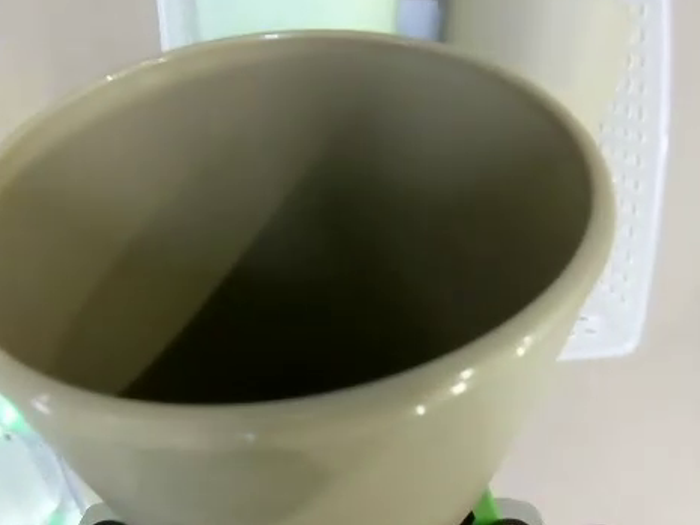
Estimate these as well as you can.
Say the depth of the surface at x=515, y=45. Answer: About 191 mm.
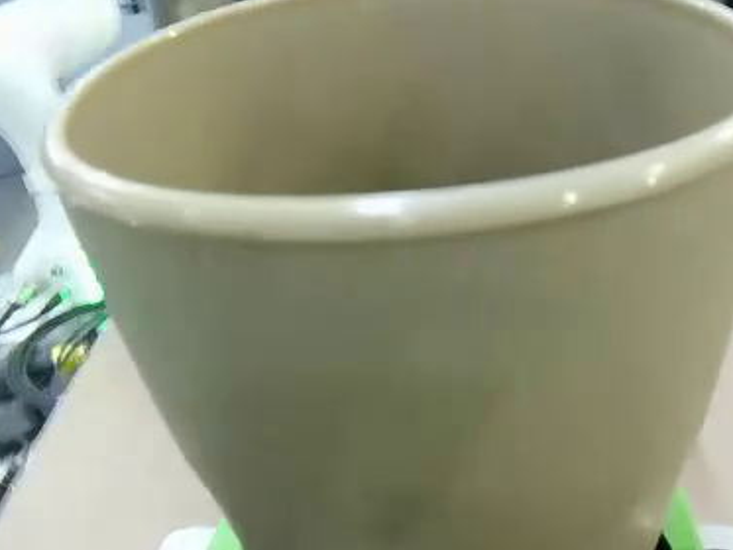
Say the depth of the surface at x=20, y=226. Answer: About 3494 mm.
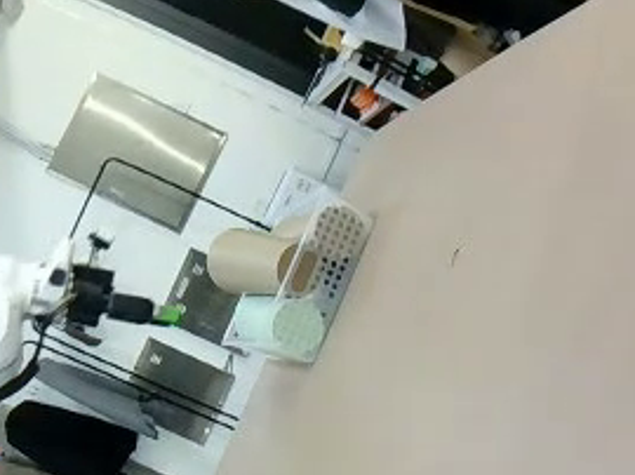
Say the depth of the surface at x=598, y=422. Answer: About 414 mm.
